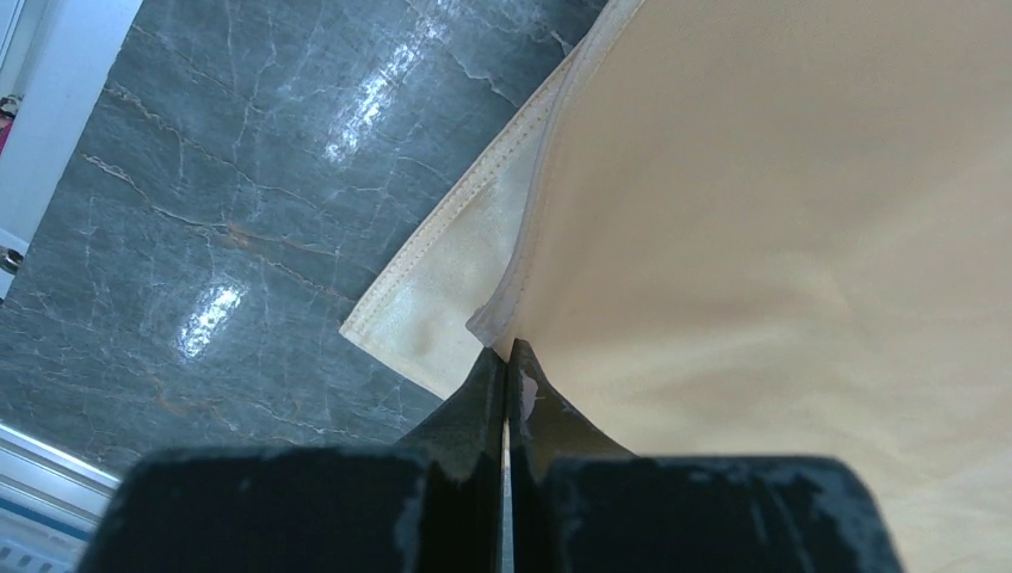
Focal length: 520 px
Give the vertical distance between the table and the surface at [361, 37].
0 mm
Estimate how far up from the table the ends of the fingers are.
40 mm
